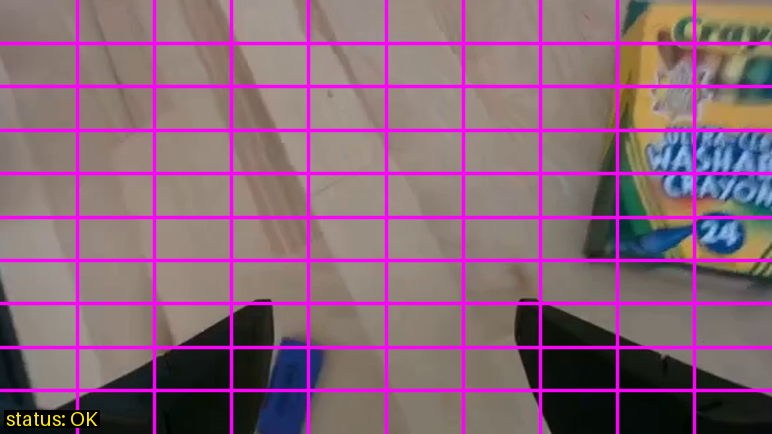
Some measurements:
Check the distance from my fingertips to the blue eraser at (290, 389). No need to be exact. 5 inches
